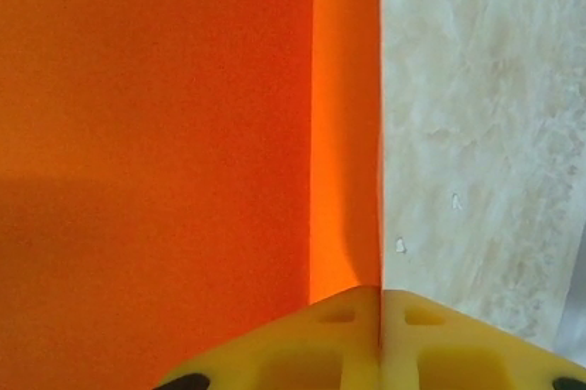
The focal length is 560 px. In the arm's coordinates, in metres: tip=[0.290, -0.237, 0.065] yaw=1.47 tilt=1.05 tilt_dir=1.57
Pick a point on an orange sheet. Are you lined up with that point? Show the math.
Orange sheet: pixel (125, 31)
Going straight down, the gripper lands at: (192, 240)
Error right in the image: about -0.006 m
Error up in the image: about 0.045 m
Image right, in the arm's axes = (cos(yaw), sin(yaw)) = (cos(1.47), sin(1.47)) = (0.101, 0.995)
Image up, in the arm's axes = (-sin(yaw), cos(yaw)) = (-0.995, 0.101)
Move = error right * image right + error up * image up = -0.006 * (0.101, 0.995) + 0.045 * (-0.995, 0.101) = (-0.045, -0.001) m
Target = tip + move = (0.290, -0.237) + (-0.045, -0.001) = (0.245, -0.238) m
Distance to move = sqrt((-0.045)^2 + (-0.001)^2) = 0.045 m
Lined up (within 0.02 m)? 0.045 >= 0.02, so no
